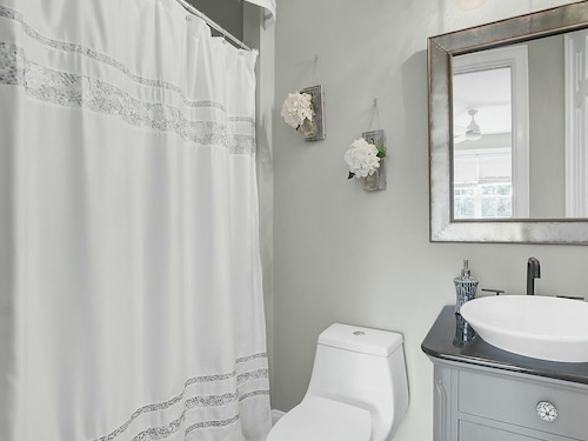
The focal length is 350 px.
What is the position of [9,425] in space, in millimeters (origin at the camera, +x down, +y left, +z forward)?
(508, 699, 918)

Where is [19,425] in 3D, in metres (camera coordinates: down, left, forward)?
(0.51, 0.68, 0.93)

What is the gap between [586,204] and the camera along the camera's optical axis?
3.90ft

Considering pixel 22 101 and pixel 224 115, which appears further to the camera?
pixel 224 115

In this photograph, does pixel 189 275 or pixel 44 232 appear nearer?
pixel 44 232

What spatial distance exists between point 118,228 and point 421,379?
1384 millimetres

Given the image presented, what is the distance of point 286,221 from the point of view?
1.95 m

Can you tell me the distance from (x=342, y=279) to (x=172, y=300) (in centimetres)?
82

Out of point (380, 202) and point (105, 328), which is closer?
point (105, 328)

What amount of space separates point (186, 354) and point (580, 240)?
1550mm

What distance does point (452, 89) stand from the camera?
56.5 inches

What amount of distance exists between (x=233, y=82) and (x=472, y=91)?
1.06 metres

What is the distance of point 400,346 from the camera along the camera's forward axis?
60.3 inches

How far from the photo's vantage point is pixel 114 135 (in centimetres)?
118

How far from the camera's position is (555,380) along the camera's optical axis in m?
0.81

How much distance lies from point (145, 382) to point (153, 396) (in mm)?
76

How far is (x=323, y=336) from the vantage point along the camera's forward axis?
5.17 feet

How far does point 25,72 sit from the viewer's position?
0.98m

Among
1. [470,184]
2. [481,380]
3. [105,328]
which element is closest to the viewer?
[481,380]

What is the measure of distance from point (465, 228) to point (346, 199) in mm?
579

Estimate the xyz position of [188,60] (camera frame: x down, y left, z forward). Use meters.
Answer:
(-0.65, 0.42, 1.47)

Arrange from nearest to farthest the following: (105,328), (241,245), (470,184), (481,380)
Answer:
1. (481,380)
2. (105,328)
3. (470,184)
4. (241,245)

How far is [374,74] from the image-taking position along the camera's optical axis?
1643mm
